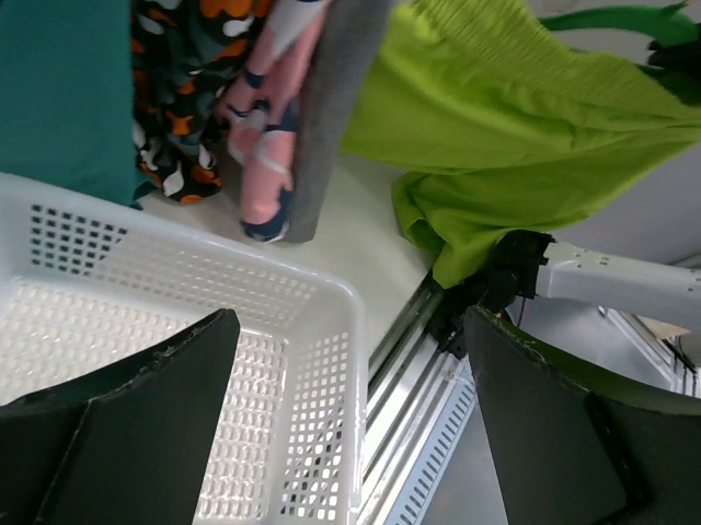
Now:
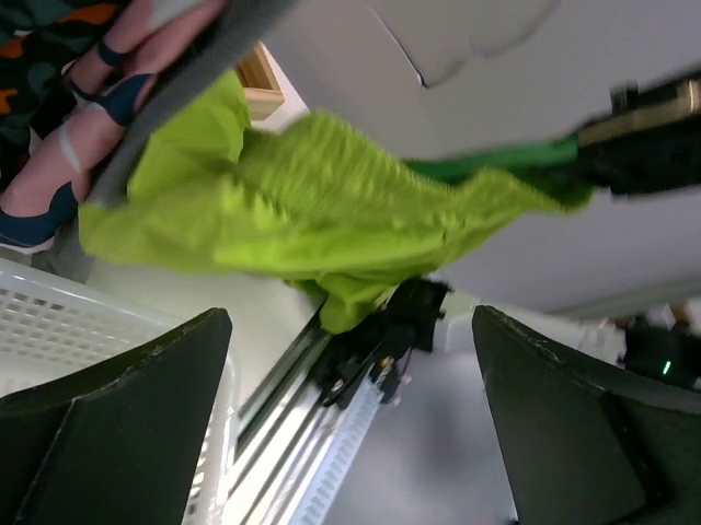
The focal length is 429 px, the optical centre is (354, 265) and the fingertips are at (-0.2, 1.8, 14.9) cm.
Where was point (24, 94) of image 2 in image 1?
[196, 118]
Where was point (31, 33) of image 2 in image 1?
[200, 72]
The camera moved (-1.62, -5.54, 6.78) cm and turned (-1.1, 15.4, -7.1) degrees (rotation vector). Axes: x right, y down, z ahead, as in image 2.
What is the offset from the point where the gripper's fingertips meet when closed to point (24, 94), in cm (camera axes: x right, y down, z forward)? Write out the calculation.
Same point in image 1: (196, 118)
Lens distortion: too large to triangulate
Estimated depth: about 26.0 cm
Right of the camera: about -20.2 cm
Down from the camera: about -10.5 cm
From the fingertips = (right, down, depth) - fingertips = (-20.2, -10.5, 26.0) - (-0.2, 1.8, 14.9) = (-20.0, -12.3, 11.1) cm
Is that point where the fingertips would close? no
